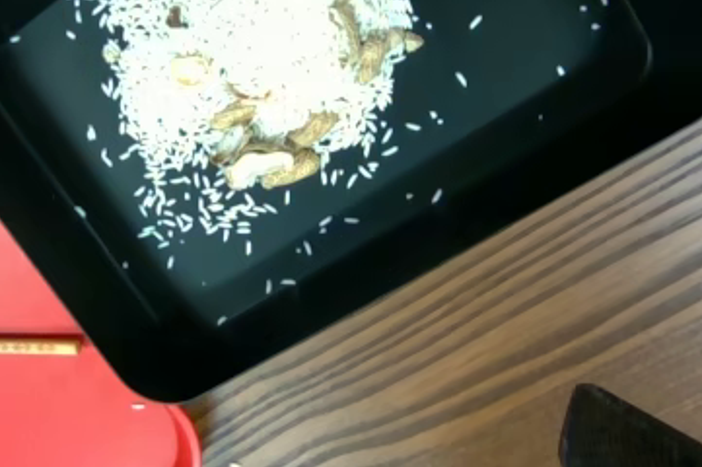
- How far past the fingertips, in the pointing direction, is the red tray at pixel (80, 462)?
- About 6.7in.
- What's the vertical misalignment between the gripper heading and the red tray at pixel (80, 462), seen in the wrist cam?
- Down by 8.0in.
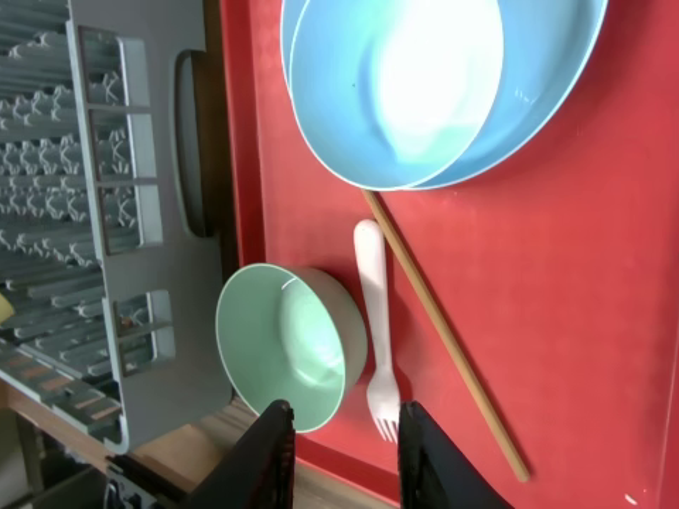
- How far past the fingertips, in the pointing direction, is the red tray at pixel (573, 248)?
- About 5.7in.
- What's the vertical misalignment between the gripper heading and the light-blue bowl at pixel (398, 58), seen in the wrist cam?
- Up by 2.5in.
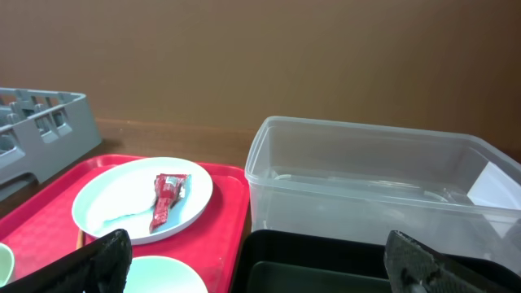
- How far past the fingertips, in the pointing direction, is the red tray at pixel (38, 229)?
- About 7.4in.
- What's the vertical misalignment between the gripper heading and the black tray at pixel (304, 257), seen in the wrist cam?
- Down by 6.5in.
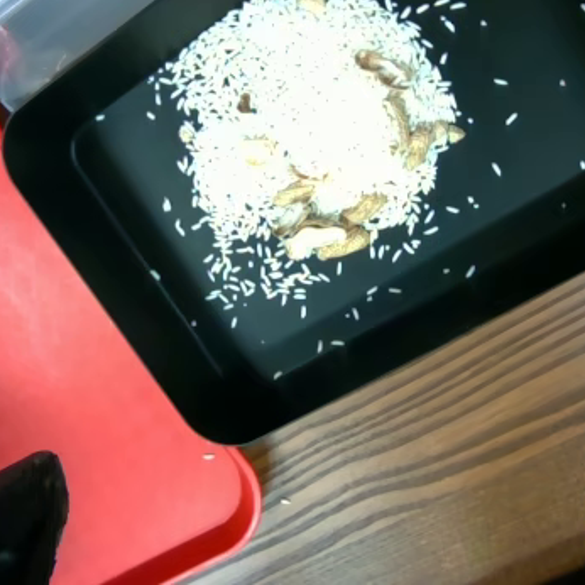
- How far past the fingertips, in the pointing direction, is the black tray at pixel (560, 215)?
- About 7.1in.
